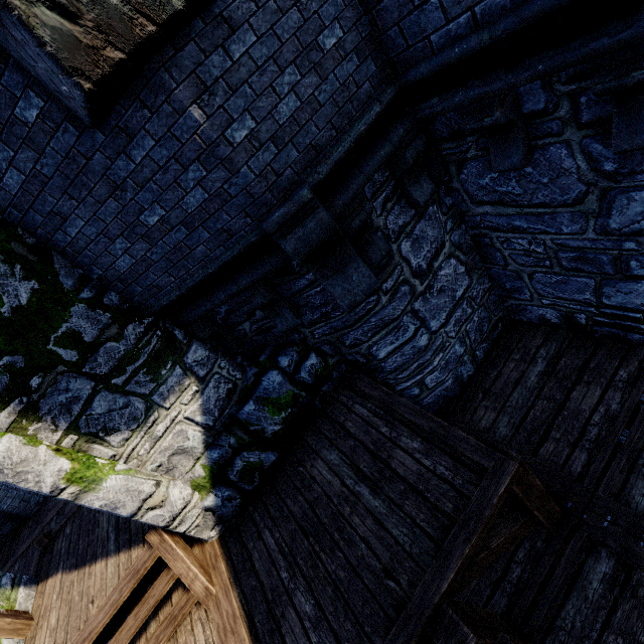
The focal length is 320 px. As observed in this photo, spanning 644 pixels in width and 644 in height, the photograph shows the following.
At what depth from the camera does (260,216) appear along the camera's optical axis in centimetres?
270

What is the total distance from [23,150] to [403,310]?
4.05 m

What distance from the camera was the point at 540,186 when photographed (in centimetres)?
345

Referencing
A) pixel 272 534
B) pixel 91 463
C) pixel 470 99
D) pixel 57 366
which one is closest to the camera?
pixel 470 99

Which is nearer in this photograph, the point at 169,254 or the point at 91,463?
the point at 169,254

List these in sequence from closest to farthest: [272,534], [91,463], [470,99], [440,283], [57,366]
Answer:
[470,99]
[57,366]
[91,463]
[272,534]
[440,283]

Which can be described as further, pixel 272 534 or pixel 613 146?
pixel 272 534

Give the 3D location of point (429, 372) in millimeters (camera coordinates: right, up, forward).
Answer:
(1698, -805, 5102)

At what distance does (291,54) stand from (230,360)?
341 centimetres

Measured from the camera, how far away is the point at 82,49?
1.61 m

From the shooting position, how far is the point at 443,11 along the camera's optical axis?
7.55 ft

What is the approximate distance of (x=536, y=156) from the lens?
3221 mm

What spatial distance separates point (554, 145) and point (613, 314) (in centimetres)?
257

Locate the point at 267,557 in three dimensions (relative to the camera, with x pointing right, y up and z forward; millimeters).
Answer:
(-614, -2644, 3607)

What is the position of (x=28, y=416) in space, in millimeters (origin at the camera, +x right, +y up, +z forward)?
(-2852, -915, 3131)

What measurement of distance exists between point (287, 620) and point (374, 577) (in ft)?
3.35

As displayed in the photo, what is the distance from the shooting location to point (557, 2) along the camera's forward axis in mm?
1864

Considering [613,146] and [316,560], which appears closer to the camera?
[613,146]

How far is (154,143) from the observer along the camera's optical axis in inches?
92.1

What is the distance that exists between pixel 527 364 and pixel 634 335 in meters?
1.33

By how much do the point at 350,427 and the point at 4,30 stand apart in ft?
13.6

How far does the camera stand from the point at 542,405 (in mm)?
4691

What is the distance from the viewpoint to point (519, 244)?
4.29 metres
